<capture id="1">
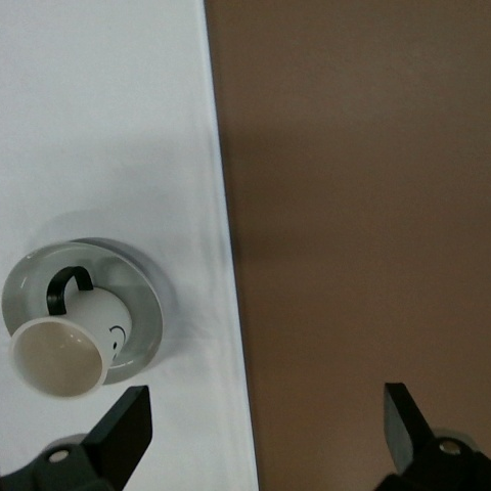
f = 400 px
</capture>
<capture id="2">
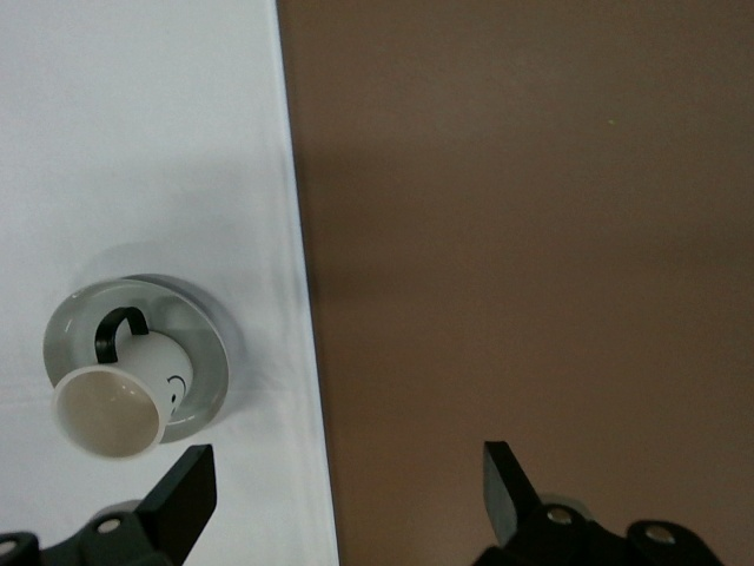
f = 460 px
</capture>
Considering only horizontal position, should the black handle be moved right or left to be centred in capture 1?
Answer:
right
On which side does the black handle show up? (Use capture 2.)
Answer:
left
